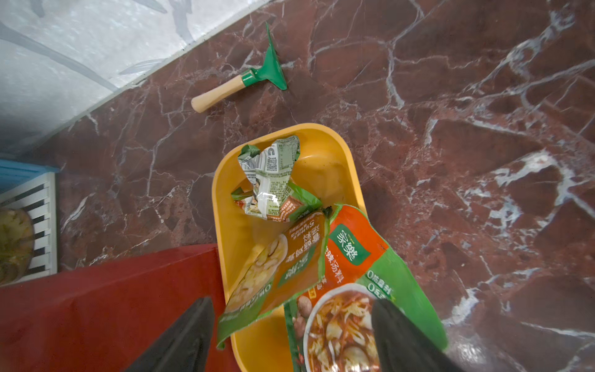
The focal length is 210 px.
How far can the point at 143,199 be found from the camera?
1.216ft

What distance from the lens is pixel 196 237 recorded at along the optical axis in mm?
329

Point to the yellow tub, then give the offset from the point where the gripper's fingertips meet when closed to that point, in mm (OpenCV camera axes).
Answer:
(324, 131), offset (34, -104, 118)

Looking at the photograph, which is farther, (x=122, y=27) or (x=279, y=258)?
(x=122, y=27)

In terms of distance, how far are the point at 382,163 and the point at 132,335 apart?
0.27 metres

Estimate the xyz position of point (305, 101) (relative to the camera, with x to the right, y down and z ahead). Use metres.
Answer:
(0.020, -0.112, 0.293)

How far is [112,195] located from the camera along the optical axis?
1.303ft

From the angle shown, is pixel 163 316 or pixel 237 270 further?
pixel 237 270

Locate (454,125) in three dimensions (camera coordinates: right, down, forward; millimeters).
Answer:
(185, -66, 235)

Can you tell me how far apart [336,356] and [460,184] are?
207 millimetres

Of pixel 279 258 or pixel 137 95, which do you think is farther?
pixel 137 95

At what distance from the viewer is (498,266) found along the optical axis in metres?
0.21

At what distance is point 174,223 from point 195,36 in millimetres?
312

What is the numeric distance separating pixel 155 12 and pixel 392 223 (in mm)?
462

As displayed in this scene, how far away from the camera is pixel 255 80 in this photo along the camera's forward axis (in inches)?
12.26

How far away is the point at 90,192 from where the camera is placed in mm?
417

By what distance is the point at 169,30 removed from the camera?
0.37 meters

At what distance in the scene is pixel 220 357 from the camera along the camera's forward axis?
0.704ft
